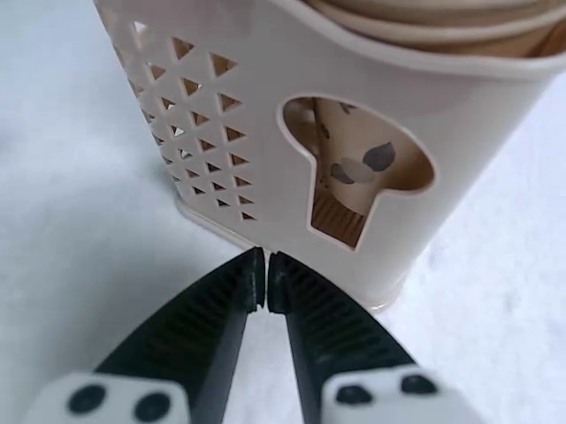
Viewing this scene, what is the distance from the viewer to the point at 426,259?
0.227 metres

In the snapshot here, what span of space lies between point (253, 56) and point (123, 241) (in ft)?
0.525

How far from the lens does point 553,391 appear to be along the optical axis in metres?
0.190

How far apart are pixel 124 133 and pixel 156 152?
0.096ft

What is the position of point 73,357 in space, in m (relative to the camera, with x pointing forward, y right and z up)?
(0.200, -0.101, -0.075)

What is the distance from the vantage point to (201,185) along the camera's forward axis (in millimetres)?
201

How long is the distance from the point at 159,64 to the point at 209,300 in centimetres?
8.5

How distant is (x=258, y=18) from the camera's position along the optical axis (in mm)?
100

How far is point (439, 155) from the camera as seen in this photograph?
0.338 feet

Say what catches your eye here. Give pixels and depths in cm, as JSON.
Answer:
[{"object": "basket", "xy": [265, 132], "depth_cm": 13.6}, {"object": "cups", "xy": [425, 26], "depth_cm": 8.2}]

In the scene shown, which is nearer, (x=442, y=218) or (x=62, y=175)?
(x=442, y=218)

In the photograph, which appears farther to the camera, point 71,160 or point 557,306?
point 71,160

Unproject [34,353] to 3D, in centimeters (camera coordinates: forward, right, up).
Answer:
(20.1, -12.1, -7.3)

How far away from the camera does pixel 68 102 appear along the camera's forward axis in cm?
29.4

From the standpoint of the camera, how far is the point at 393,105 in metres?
0.098

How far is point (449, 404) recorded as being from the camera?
0.072 meters

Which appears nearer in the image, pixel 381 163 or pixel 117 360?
pixel 117 360

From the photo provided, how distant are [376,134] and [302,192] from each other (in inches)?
1.79
